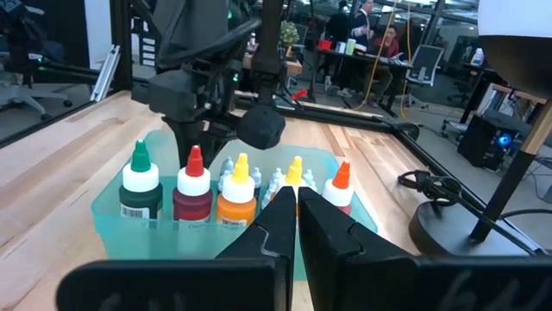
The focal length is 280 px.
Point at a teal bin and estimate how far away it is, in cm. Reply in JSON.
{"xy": [136, 238], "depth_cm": 21.9}
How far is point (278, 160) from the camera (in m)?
0.403
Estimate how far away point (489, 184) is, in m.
2.425
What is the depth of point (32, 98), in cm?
214.4
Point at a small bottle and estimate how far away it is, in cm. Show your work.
Pixel: (141, 190)
Edge pixels: (139, 217), (143, 140)
Apparent size = sqrt((143 - 139)**2 + (217 - 140)**2) = 77 px
True size ~ 6.1 cm
Depth = focal length * true size / apparent size = 280 * 6.1 / 77 = 22.2 cm
